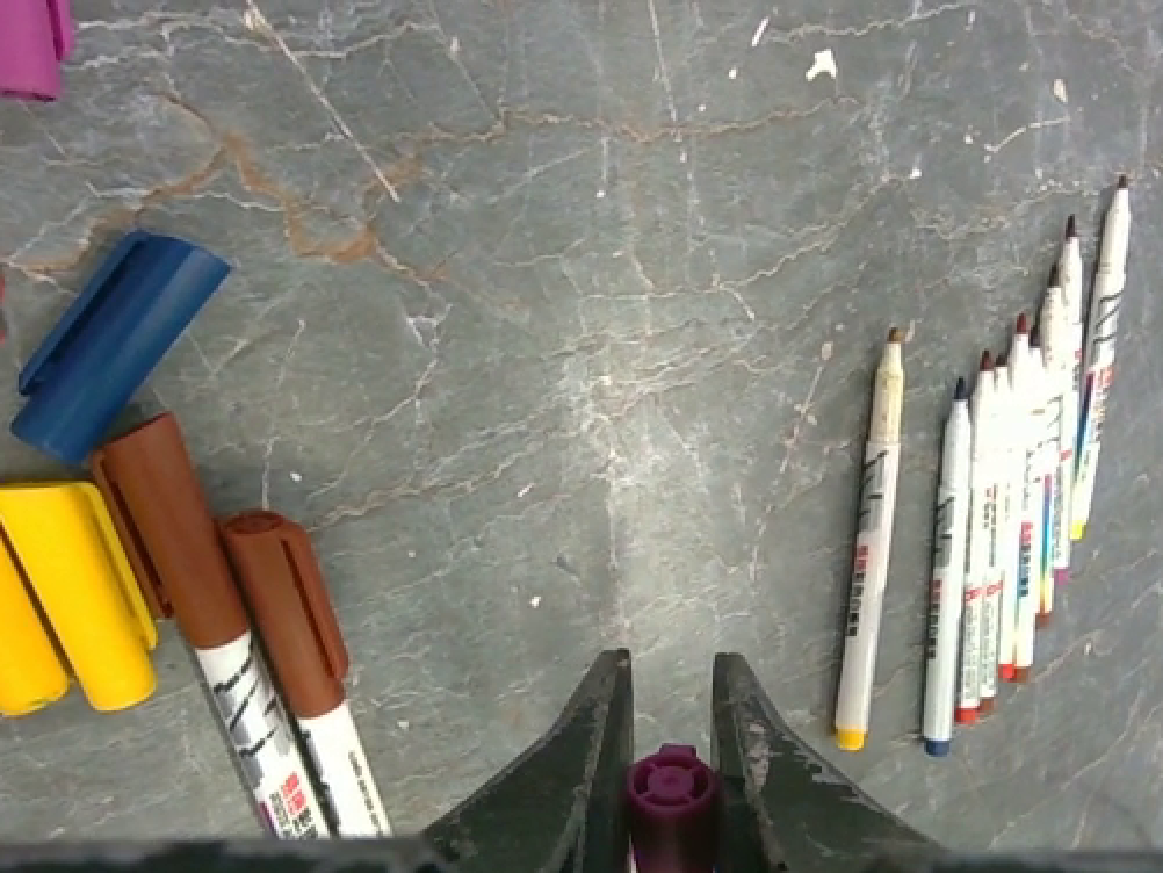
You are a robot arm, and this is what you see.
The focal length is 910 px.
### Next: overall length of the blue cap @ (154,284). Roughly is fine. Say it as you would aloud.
Forty millimetres

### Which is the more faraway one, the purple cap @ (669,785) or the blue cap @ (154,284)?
The blue cap

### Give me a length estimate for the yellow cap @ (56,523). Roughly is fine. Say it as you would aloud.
Forty millimetres

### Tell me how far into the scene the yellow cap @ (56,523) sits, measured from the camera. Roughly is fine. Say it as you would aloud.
One hundred forty-four millimetres

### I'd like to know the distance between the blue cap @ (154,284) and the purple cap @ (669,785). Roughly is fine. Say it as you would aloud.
One hundred fifteen millimetres

